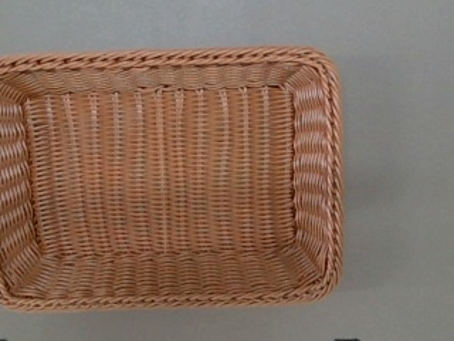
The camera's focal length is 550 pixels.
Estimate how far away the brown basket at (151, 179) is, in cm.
50.7
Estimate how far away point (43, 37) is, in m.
0.552
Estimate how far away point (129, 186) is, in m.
0.563
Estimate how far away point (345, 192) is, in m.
0.567
